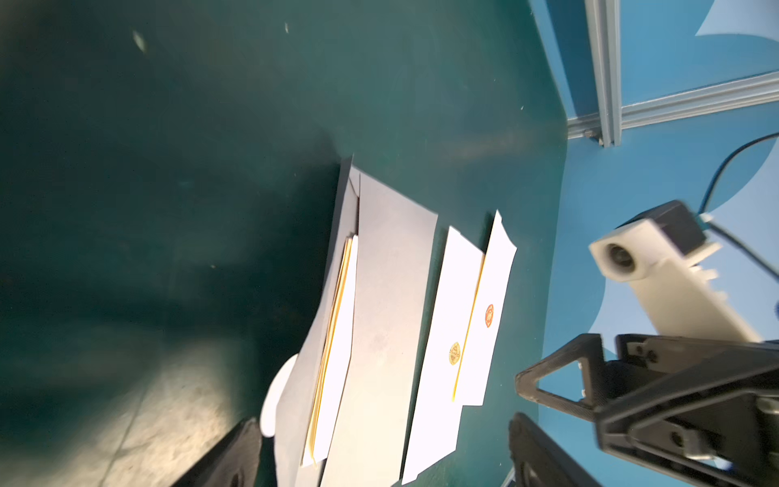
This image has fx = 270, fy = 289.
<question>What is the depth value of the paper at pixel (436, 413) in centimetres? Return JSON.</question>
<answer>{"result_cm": 27.2}</answer>
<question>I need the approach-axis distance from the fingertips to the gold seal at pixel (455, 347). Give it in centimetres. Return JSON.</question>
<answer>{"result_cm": 15.8}</answer>
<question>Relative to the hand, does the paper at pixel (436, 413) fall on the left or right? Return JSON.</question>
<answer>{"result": "right"}</answer>
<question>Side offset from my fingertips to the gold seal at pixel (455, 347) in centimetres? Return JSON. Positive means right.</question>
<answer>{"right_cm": 7.6}</answer>
